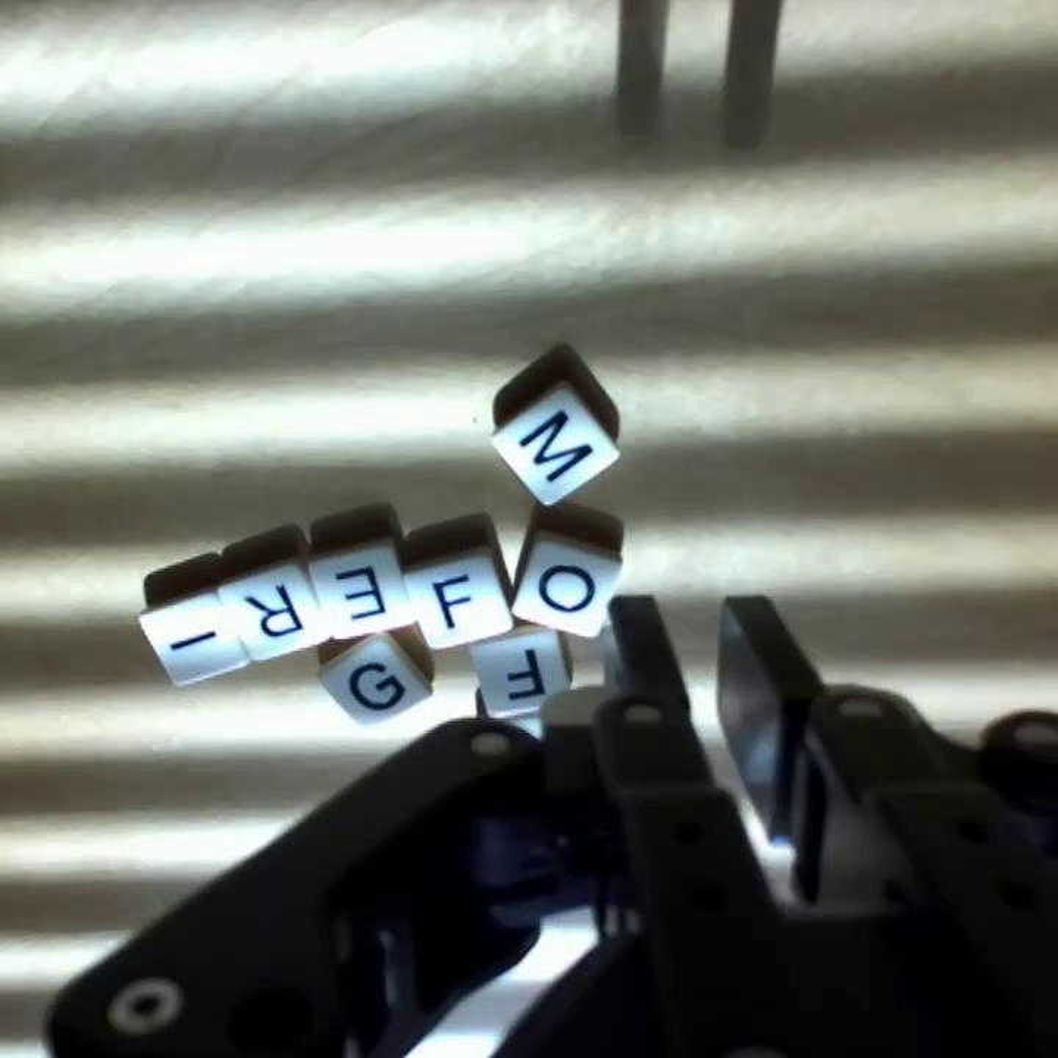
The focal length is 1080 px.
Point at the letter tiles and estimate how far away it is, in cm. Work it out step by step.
Location: (456, 600)
Opposite edges: (440, 522), (475, 641)
Span in the image = sqrt((475 - 440)^2 + (641 - 522)^2) = 124 px
Real span ≈ 2.6 cm
Distance from the camera = focal length * real span / span in the image = 1080 * 2.6 / 124 = 22.6 cm
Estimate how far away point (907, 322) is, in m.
0.201
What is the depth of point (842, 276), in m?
0.199
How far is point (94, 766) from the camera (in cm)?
24.6
